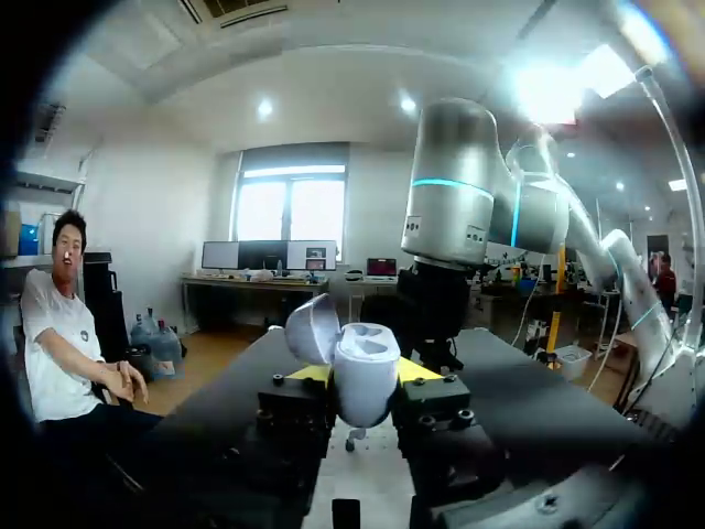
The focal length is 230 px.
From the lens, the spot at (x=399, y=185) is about 2.80 m away.
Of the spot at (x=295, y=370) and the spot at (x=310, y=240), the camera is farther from the spot at (x=310, y=240).
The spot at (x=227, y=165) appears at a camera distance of 2.71 m.
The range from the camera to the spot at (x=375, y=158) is 2.79 m.
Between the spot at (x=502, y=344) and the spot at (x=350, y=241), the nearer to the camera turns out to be the spot at (x=502, y=344).
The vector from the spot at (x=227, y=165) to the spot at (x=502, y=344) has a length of 3.64 m.
